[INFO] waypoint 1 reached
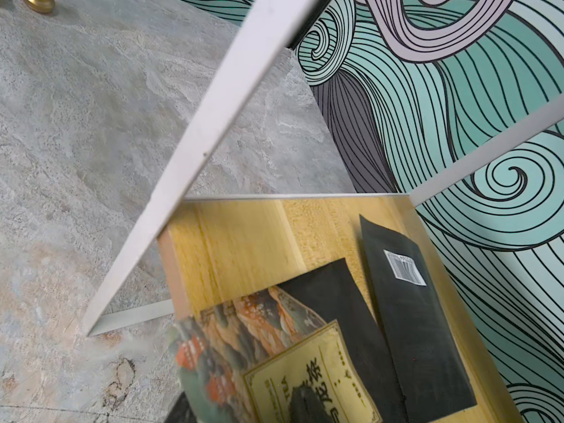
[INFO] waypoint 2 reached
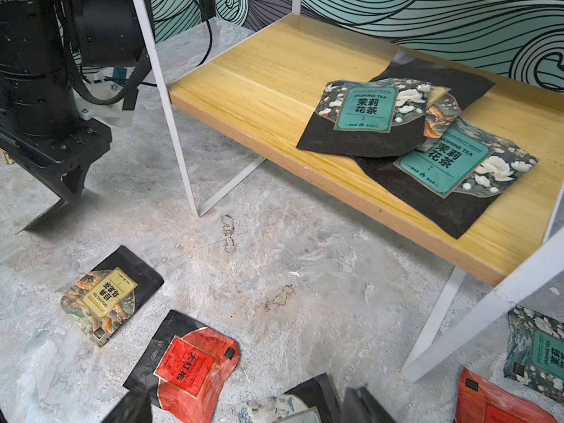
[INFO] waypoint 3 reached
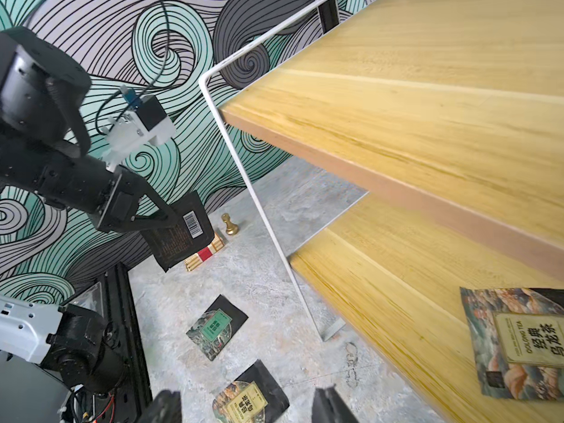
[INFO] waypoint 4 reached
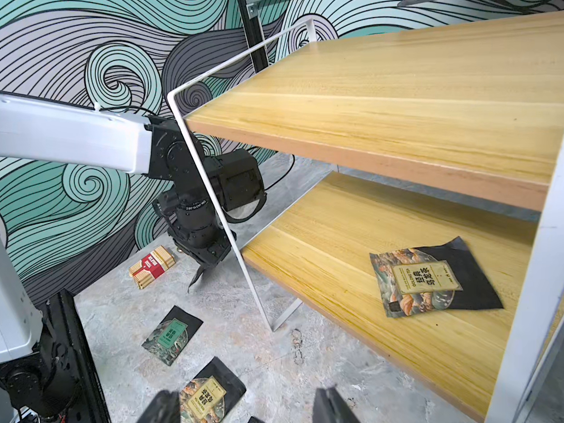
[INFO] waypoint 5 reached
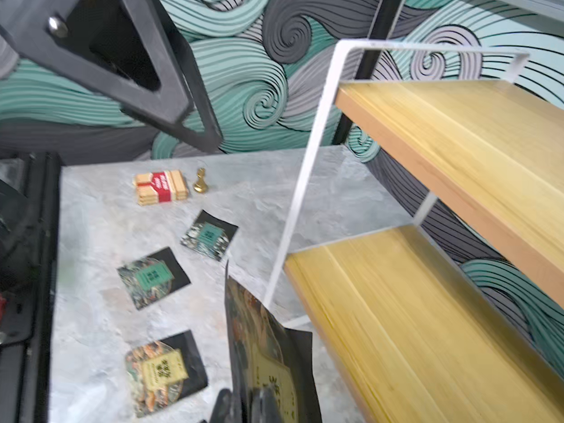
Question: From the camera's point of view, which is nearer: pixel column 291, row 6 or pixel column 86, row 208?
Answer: That's pixel column 86, row 208.

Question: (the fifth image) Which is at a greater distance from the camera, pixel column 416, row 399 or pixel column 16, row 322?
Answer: I think pixel column 16, row 322.

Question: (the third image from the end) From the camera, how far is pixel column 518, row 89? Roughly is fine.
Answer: 12 centimeters from the camera.

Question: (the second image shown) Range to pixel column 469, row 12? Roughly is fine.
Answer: Approximately 52 centimeters.

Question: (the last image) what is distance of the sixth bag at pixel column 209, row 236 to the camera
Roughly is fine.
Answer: Estimated at 53 centimeters.

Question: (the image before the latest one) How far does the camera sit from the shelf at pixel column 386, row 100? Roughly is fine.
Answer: It's about 20 centimeters away.

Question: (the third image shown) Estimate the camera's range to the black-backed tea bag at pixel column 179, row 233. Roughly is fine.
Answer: The camera is 39 centimeters from the black-backed tea bag at pixel column 179, row 233.

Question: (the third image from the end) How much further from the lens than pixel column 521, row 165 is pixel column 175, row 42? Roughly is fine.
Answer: About 52 centimeters further away.

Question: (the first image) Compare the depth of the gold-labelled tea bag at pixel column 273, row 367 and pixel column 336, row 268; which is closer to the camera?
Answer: The gold-labelled tea bag at pixel column 273, row 367 is nearer the lens.

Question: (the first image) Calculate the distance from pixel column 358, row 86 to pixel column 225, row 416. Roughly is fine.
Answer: ~59 centimeters

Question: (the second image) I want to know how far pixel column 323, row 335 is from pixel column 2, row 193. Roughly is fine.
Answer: My estimate is 46 centimeters.

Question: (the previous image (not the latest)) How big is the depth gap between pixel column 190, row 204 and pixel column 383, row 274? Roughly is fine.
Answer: 10 centimeters more distance.

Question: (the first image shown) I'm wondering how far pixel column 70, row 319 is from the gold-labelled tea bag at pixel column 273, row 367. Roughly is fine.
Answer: Somewhere around 18 centimeters.

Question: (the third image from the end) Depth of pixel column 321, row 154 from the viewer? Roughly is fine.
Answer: 15 centimeters or so.

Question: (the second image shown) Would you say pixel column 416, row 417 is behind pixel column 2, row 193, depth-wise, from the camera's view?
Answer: No.

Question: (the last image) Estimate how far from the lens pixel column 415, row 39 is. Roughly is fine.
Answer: I'd estimate 72 centimeters.

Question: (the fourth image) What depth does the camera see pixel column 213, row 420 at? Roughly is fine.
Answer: 39 centimeters.

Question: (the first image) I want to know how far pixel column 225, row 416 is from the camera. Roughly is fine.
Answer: It's roughly 8 centimeters from the lens.

